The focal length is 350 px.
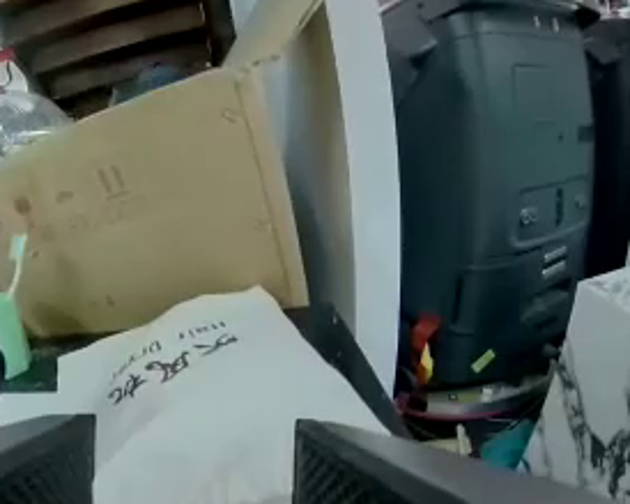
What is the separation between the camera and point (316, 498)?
0.288 ft

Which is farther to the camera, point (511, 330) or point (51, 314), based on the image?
point (511, 330)

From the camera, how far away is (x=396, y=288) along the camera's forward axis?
721 mm

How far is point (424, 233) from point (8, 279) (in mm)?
826

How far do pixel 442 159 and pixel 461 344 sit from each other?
0.42 meters

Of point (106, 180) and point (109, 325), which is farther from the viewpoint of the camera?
point (109, 325)

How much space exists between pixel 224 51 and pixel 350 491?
2.39 meters

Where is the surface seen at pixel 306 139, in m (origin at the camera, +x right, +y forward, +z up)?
(-0.011, 0.800, 0.260)

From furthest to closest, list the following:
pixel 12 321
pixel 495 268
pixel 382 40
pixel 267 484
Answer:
pixel 495 268 > pixel 382 40 > pixel 12 321 > pixel 267 484

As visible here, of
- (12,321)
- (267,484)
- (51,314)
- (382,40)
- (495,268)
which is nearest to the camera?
(267,484)

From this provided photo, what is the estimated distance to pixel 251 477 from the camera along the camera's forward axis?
166 mm

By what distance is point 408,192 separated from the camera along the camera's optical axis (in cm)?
83.9

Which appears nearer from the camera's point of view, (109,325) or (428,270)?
(109,325)

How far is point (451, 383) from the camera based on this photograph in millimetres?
874

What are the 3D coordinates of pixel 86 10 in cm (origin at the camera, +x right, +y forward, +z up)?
(-114.2, 137.3, 136.3)

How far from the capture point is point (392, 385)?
2.776ft

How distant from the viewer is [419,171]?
0.81 m

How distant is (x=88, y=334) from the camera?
38.8cm

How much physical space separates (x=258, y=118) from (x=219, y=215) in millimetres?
109

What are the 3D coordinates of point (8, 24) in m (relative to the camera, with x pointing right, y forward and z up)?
(-1.637, 1.238, 1.369)

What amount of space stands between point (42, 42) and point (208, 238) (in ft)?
7.29

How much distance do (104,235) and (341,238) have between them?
47.7 centimetres

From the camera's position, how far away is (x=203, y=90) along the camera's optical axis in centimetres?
29.6
